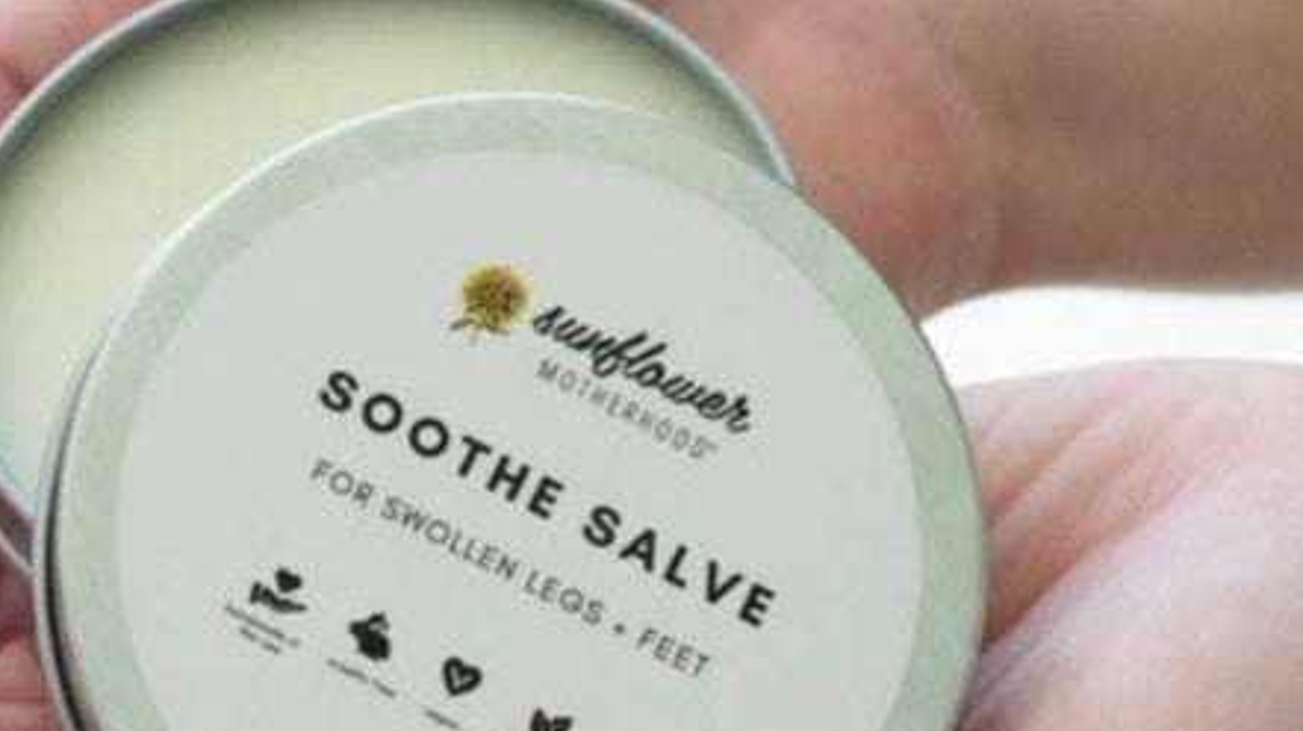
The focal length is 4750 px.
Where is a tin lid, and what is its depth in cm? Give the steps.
Position in the image: (514, 567)
Edges: (45, 655), (965, 470)
Span in the image = sqrt((965 - 45)^2 + (655 - 470)^2) = 938 px
True span ≈ 8.8 cm
Distance = focal length * true span / span in the image = 4750 * 8.8 / 938 = 44.6 cm
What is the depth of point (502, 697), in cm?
43.9
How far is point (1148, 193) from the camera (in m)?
0.585
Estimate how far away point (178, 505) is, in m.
0.446
